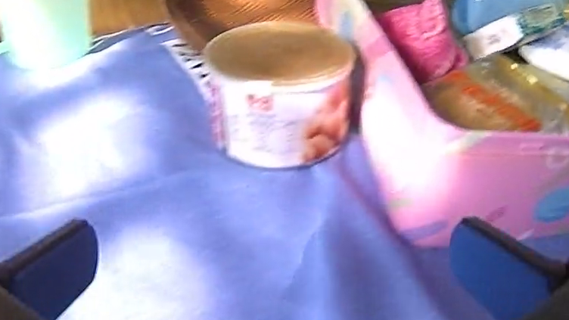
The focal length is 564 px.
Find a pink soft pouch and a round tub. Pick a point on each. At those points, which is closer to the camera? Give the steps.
Pink soft pouch: at (420, 36), depth ≈ 35.9 cm
Round tub: at (284, 104), depth ≈ 29.2 cm
Comparison: 29.2 < 35.9
Closer: round tub
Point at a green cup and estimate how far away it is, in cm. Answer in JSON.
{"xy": [38, 5], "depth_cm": 39.5}
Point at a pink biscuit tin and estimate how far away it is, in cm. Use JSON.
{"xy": [495, 179], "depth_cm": 24.1}
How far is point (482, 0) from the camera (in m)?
0.432
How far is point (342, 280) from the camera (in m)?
0.239
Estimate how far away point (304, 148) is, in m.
0.307
